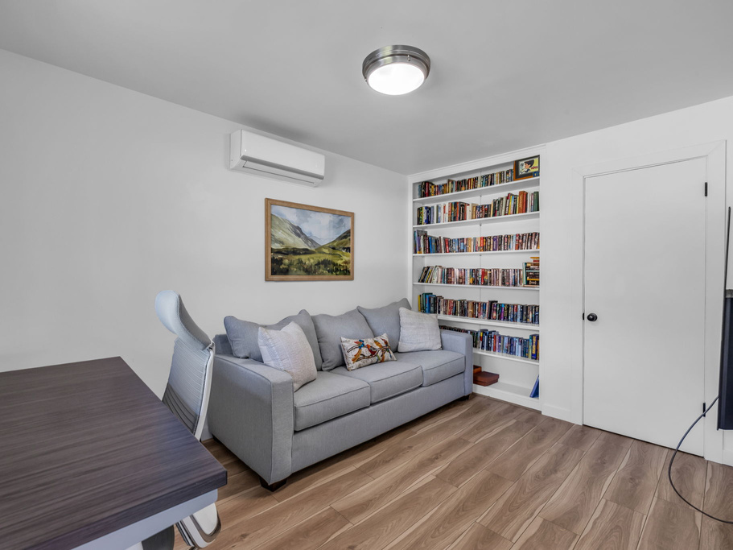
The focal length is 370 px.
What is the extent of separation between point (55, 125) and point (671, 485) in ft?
14.0

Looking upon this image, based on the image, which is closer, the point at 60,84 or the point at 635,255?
the point at 60,84

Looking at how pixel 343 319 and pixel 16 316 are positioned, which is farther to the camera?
pixel 343 319

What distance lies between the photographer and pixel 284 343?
2.49 m

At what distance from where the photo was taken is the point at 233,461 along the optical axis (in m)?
2.48

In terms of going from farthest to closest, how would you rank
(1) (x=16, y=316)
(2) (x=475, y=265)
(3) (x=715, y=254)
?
1. (2) (x=475, y=265)
2. (3) (x=715, y=254)
3. (1) (x=16, y=316)

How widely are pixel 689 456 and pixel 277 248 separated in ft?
11.4

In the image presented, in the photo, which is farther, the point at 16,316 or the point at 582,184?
the point at 582,184

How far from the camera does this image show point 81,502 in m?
0.59

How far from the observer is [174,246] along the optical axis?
2.59 metres

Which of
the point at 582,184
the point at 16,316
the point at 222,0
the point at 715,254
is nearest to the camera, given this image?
the point at 222,0

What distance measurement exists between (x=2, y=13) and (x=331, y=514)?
2.91 meters

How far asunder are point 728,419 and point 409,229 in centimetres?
345

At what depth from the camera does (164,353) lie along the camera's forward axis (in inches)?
98.7

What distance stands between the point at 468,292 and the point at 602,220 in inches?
61.4

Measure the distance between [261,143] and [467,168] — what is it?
2203 millimetres

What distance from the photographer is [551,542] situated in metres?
1.77

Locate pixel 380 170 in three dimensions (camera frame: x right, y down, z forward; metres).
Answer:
(0.15, -1.18, 4.14)

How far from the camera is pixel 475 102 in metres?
2.55

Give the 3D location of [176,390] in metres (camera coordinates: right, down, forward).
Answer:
(-0.67, 0.40, 1.28)

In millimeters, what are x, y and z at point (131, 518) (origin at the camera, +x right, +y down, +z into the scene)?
(-372, 385, 573)

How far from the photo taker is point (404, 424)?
10.1 ft

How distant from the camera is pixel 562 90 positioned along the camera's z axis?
7.86 ft
